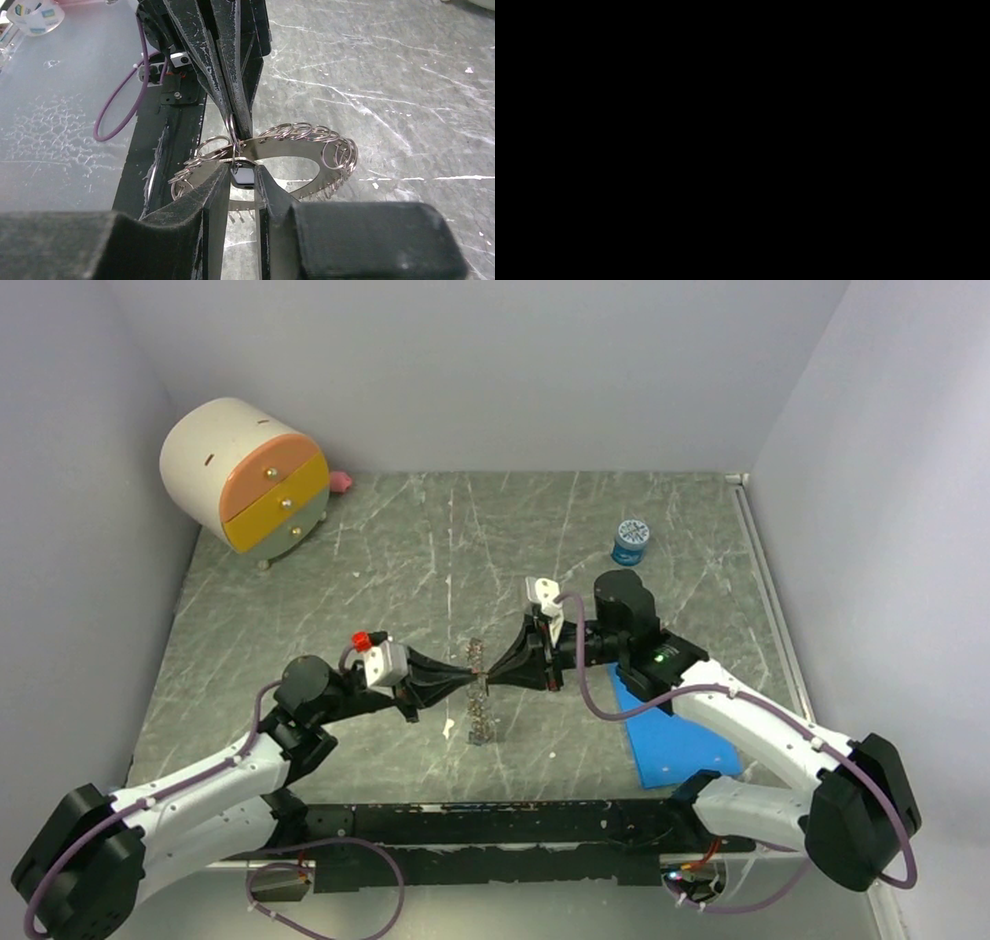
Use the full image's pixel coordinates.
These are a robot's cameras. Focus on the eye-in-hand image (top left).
### Check which of the spot at pixel (82, 92) and the spot at pixel (330, 239) is farther from the camera.
The spot at pixel (82, 92)

### Check which of the spot at pixel (184, 22) and the spot at pixel (433, 96) is farther from the camera.
The spot at pixel (433, 96)

### Check which of the spot at pixel (30, 75) and the spot at pixel (218, 38) is farther from the camera.
The spot at pixel (30, 75)

### Is distance camera to the spot at pixel (44, 81) smaller than 1 m? True or false?
True

